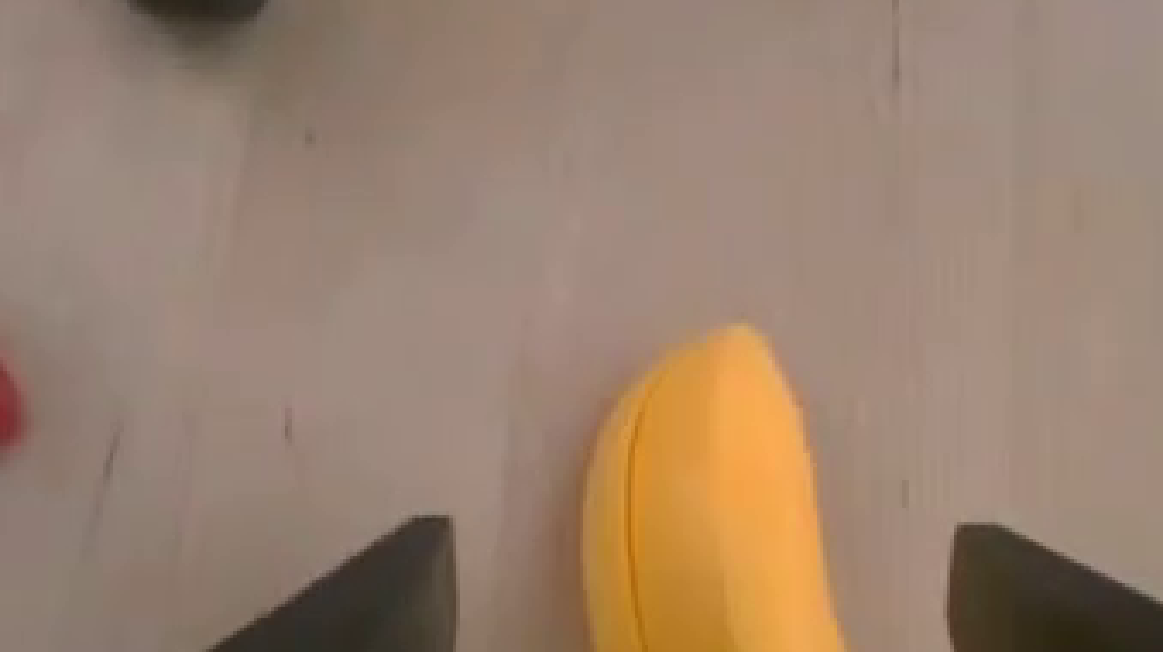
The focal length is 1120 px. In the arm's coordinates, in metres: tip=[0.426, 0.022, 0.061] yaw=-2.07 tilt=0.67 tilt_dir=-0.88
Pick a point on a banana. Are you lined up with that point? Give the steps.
Banana: pixel (742, 636)
Spot straight below the gripper: (537, 635)
Gap right in the image ≈ 0.021 m
Gap up in the image ≈ -0.001 m
Image right, in the arm's axes = (cos(yaw), sin(yaw)) = (cos(-2.07), sin(-2.07)) = (-0.479, -0.878)
Image up, in the arm's axes = (-sin(yaw), cos(yaw)) = (0.878, -0.479)
Move = gap right × image right + gap up × image up = 0.021 × (-0.479, -0.878) + (-0.001) × (0.878, -0.479) = (-0.011, -0.018) m
New position = tip + move = (0.426, 0.022) + (-0.011, -0.018) = (0.415, 0.004) m
Distance to move = √((-0.011)² + (-0.018)²) = 0.021 m
Lined up (within 0.02 m)? 0.021 ≥ 0.02, so no
